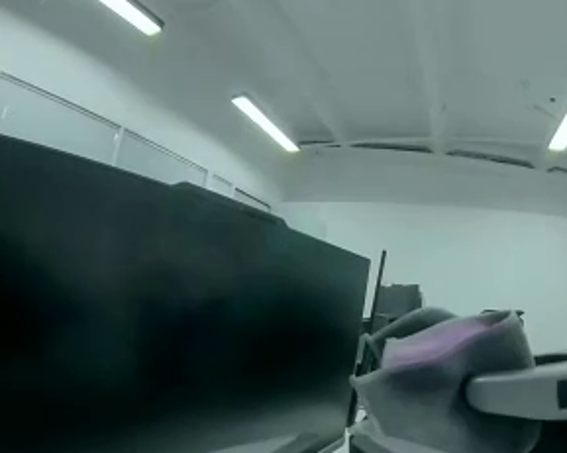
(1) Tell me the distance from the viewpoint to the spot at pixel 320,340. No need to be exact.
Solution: roughly 0.4 meters
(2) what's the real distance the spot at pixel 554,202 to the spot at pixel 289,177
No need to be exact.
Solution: roughly 4.1 meters
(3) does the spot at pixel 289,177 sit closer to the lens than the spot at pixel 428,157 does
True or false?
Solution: false
